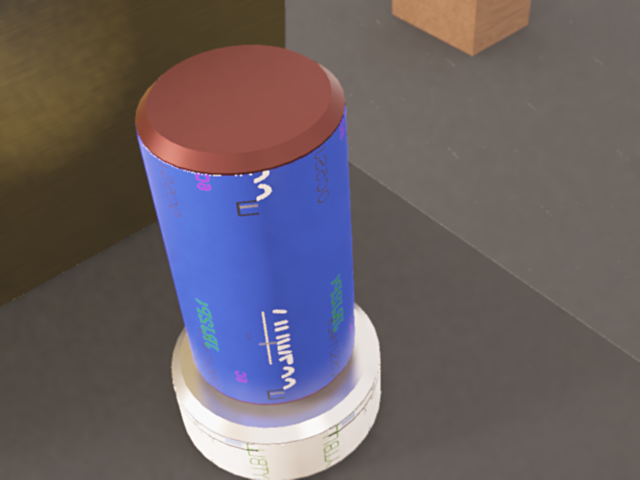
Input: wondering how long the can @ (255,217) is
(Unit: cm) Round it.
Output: Approximately 13 centimeters.
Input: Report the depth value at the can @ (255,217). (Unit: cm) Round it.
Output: Approximately 27 centimeters.
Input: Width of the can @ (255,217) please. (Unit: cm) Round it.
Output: Approximately 6 centimeters.
